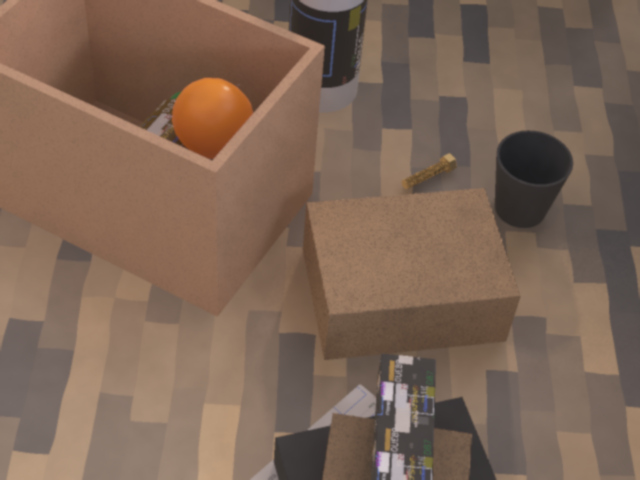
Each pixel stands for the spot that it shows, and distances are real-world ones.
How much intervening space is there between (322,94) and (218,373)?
390 mm

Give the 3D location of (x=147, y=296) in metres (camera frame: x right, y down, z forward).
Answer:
(-0.180, 0.059, 1.229)

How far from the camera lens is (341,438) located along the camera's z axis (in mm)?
1022

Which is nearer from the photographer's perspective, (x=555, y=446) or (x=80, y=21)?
(x=555, y=446)

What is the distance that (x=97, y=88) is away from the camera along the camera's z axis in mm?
1384

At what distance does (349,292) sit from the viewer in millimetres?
1149

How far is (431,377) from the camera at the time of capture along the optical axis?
102.2cm

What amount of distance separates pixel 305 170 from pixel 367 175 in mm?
107

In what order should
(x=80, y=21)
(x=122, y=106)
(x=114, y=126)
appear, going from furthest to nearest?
1. (x=122, y=106)
2. (x=80, y=21)
3. (x=114, y=126)

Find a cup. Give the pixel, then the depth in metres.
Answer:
(533, 167), 1.328 metres

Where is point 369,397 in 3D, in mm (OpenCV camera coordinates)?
(48, 154, 1152)

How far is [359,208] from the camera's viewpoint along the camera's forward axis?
1218 mm

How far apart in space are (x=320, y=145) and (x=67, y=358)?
398 millimetres

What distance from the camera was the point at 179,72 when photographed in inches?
50.70

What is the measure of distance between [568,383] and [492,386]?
0.078 metres

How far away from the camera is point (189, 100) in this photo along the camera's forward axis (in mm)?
1145

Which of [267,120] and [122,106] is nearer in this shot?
[267,120]

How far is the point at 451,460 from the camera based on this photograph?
1.015m

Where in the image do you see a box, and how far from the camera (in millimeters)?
(407,273), 1168 millimeters
